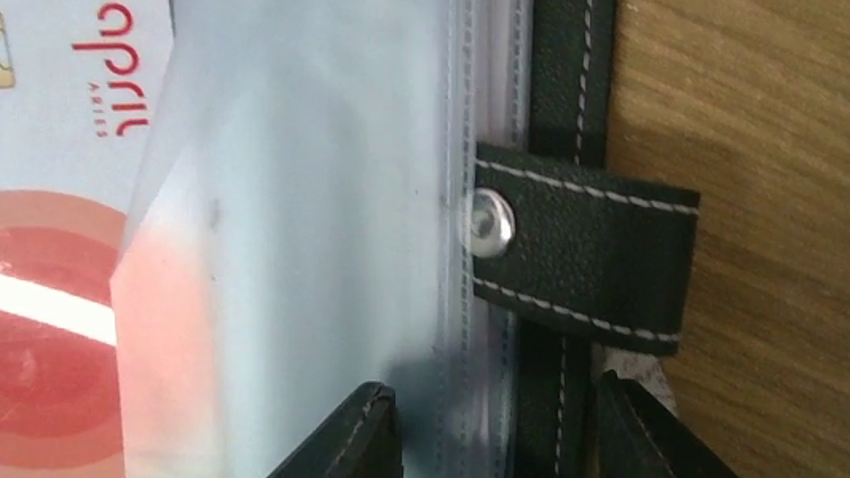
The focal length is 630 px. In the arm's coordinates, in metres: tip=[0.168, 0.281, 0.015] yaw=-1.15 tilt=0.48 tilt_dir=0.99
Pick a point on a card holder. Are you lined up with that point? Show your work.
Card holder: pixel (578, 297)
Going straight down, the gripper lands at: (500, 417)
Offset right in the image ~ 0.014 m
Offset up in the image ~ 0.022 m
Image right, in the arm's axes = (cos(yaw), sin(yaw)) = (cos(-1.15), sin(-1.15)) = (0.408, -0.913)
Image up, in the arm's axes = (-sin(yaw), cos(yaw)) = (0.913, 0.408)
Move = offset right * image right + offset up * image up = 0.014 * (0.408, -0.913) + 0.022 * (0.913, 0.408) = (0.026, -0.004) m
New position = tip + move = (0.168, 0.281) + (0.026, -0.004) = (0.194, 0.277) m
Distance to move = sqrt(0.026**2 + (-0.004)**2) = 0.026 m
Lined up (within 0.02 m)? 0.026 >= 0.02, so no
